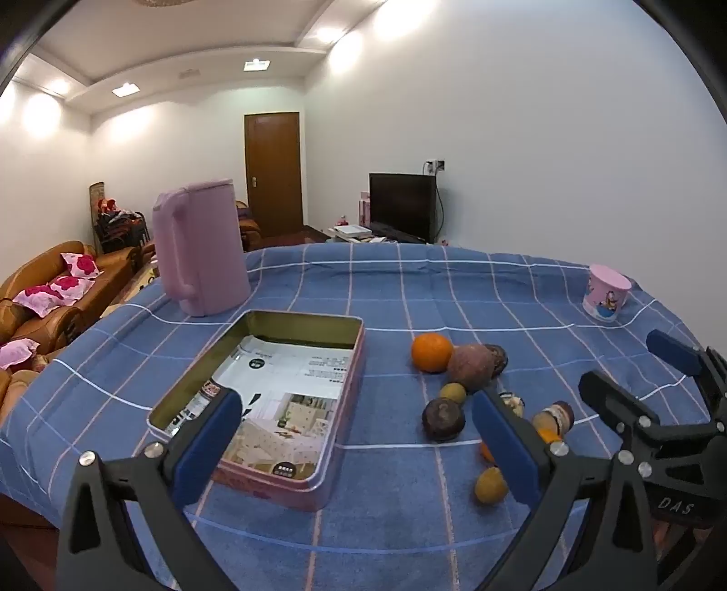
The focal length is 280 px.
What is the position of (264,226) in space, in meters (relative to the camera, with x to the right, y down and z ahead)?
(-1.466, -1.348, 4.148)

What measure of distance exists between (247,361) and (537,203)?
1.390 meters

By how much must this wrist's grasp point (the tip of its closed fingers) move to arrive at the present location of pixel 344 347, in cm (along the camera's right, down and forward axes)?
(-1.3, 0.8, 19.8)

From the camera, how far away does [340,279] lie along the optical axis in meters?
0.495

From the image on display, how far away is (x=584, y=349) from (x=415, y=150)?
6.304ft

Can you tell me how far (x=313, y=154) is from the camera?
3617 millimetres

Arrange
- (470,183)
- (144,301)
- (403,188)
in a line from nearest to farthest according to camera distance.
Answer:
(144,301), (470,183), (403,188)

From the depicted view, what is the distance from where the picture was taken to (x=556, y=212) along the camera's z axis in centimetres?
98.2

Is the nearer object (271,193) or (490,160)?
(490,160)

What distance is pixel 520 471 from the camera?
0.062 m

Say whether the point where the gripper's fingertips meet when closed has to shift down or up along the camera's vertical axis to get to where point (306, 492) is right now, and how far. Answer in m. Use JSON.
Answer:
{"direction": "down", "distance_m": 0.075}

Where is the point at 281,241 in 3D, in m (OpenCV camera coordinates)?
(-1.112, -1.043, 3.977)

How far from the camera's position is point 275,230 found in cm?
427.8

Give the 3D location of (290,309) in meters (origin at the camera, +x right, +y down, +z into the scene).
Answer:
(-0.102, -0.002, 0.426)

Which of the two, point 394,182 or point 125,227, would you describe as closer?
point 394,182

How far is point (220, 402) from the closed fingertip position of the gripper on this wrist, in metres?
0.065

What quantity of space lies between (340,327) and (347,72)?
10.633 ft

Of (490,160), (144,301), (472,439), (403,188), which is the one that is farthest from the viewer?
(403,188)

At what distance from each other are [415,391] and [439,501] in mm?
121

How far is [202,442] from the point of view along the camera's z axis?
71 mm

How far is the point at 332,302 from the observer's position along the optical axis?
447 millimetres

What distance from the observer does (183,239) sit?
13.85 inches

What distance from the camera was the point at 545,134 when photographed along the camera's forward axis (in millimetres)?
877

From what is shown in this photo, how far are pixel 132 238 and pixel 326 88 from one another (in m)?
3.232

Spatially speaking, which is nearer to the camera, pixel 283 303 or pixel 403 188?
pixel 283 303

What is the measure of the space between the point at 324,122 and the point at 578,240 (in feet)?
10.919

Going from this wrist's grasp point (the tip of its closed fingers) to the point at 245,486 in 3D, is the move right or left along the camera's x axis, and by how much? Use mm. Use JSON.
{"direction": "left", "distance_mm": 77}
